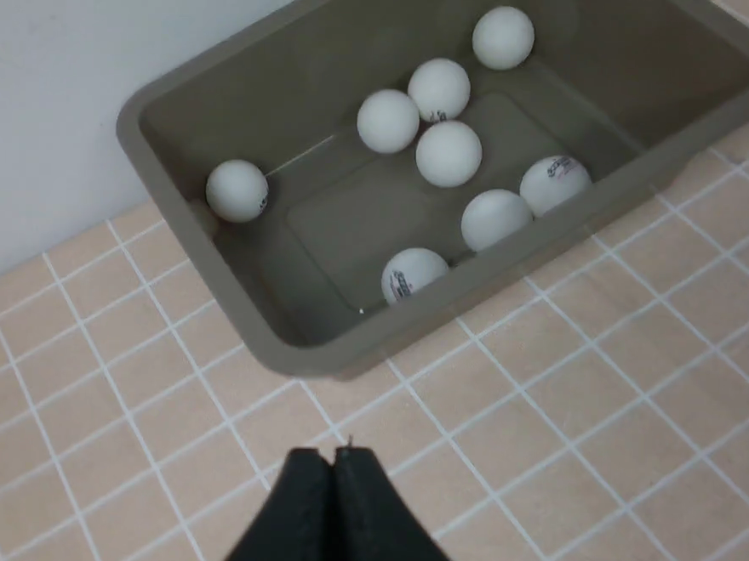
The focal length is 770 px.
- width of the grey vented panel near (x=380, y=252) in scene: not in frame
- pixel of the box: (x=294, y=352)
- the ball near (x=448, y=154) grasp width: 40 millimeters
